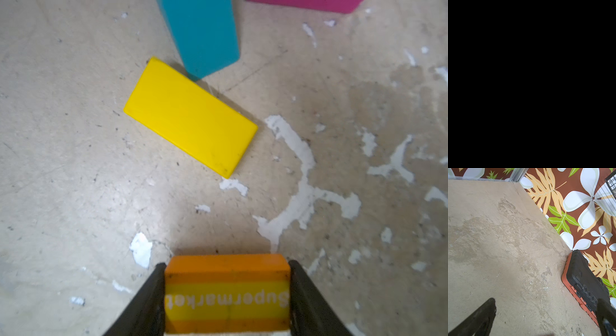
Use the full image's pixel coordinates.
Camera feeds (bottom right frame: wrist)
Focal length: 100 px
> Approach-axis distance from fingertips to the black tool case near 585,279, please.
roughly 23.1 cm
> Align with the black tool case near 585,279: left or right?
right
